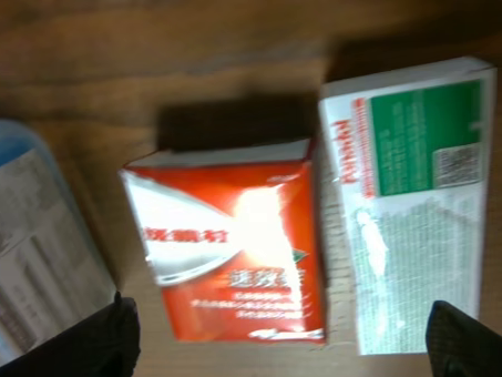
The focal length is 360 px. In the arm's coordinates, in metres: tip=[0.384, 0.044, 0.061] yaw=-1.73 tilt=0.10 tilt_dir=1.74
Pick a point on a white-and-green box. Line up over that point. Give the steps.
White-and-green box: at (407, 116)
Spot straight below the gripper: (292, 243)
Gap right in the picture ~ 0.035 m
Gap up in the picture ~ 0.046 m
Picture right, in the arm's axes = (cos(yaw), sin(yaw)) = (cos(-1.73), sin(-1.73)) = (-0.159, -0.987)
Picture up, in the arm's axes = (-sin(yaw), cos(yaw)) = (0.987, -0.159)
Move = gap right * picture right + gap up * picture up = 0.035 * (-0.159, -0.987) + 0.046 * (0.987, -0.159) = (0.040, -0.042) m
New position = tip + move = (0.384, 0.044) + (0.040, -0.042) = (0.424, 0.002) m
Length of the move = sqrt(0.040**2 + (-0.042)**2) = 0.058 m
Lined up already (within 0.02 m)? 0.058 >= 0.02, so no
